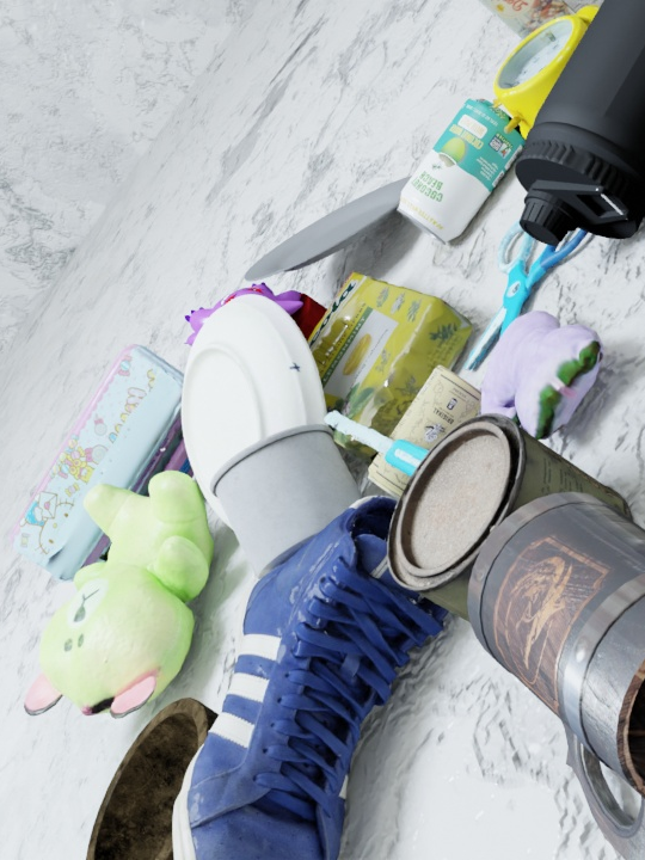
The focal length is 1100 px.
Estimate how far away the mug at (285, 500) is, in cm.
68.9
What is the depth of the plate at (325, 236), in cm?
94.9
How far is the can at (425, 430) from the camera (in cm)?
65.6
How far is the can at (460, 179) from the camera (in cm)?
81.4
